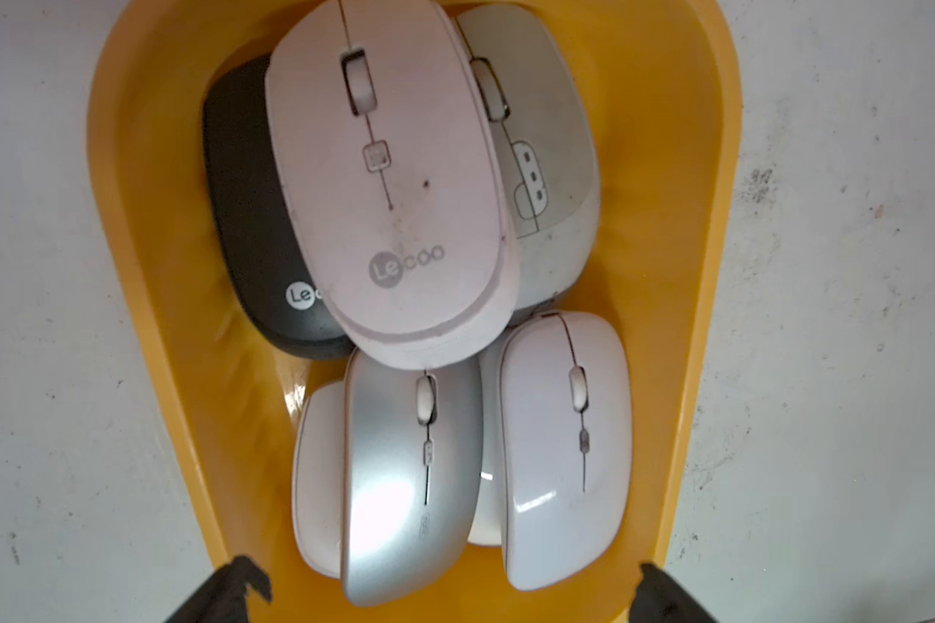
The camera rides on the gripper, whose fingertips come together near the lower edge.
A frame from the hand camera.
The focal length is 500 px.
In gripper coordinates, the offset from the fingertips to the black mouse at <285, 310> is 51 mm to the left, 15 mm up and 87 mm forward.
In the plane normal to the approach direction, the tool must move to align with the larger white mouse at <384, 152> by 13 mm to the left and 66 mm up.
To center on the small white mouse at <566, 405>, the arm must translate right.
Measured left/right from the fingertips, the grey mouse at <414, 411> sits 8 mm to the left.
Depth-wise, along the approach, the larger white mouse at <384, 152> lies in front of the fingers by 68 mm.
